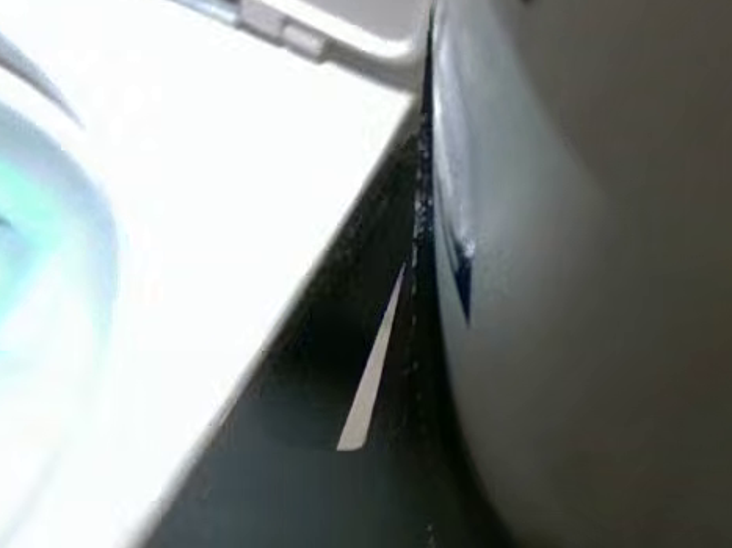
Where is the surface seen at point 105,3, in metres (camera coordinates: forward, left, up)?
(0.499, 0.119, 0.128)

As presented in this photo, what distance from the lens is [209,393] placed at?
1.563 ft

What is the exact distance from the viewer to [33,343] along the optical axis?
61.1cm

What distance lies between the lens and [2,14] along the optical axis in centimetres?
49.7

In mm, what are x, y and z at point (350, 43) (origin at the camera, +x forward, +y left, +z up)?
(466, 6, 106)

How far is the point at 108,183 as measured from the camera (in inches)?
19.28

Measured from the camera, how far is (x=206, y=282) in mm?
487

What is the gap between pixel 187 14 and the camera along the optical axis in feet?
1.642

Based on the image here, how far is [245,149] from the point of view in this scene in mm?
495

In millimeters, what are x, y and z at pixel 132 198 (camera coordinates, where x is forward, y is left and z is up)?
(489, 103, 36)

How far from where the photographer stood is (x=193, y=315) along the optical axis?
485 mm

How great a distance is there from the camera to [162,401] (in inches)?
18.85
